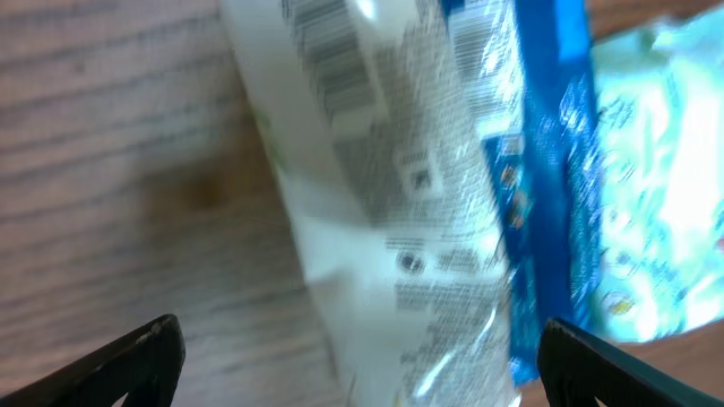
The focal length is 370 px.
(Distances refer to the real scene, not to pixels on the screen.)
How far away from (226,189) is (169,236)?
0.085 ft

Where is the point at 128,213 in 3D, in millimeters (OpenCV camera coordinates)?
(-76, 4, 120)

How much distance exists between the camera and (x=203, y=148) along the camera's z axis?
0.391ft

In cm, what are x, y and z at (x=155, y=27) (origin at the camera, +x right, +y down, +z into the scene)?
(-5.9, -5.1, 10.6)

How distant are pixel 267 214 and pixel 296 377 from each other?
7.4cm

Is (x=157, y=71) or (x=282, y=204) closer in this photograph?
(x=157, y=71)

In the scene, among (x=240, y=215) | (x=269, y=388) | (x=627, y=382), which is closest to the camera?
(x=627, y=382)

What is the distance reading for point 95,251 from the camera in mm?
121

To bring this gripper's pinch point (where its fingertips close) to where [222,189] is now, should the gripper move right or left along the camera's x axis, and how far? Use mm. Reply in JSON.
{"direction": "left", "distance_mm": 46}

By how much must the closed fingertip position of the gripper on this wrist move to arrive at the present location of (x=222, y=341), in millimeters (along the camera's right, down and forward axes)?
(-53, 20, 47)

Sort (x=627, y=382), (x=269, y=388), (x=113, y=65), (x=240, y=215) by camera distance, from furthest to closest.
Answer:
(x=269, y=388) > (x=240, y=215) > (x=113, y=65) > (x=627, y=382)

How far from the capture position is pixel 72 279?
122 millimetres

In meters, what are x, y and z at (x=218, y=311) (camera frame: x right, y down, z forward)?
(-0.053, 0.041, 0.138)

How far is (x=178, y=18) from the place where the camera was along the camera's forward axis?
0.107 metres

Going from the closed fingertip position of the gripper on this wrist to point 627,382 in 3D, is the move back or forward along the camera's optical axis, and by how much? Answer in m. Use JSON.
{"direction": "back", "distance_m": 0.031}

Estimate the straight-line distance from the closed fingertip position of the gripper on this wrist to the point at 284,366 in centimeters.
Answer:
7.3

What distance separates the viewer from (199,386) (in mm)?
145

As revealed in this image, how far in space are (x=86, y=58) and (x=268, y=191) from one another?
0.065 metres

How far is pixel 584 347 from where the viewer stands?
76mm

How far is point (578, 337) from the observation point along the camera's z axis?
7.9 cm

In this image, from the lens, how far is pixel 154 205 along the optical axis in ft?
0.396

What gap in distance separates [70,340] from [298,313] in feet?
0.261

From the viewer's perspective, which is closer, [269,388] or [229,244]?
[229,244]

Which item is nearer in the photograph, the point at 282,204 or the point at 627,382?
the point at 627,382

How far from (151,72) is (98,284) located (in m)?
0.074

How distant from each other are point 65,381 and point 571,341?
3.87 inches

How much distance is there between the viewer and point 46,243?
11.7cm
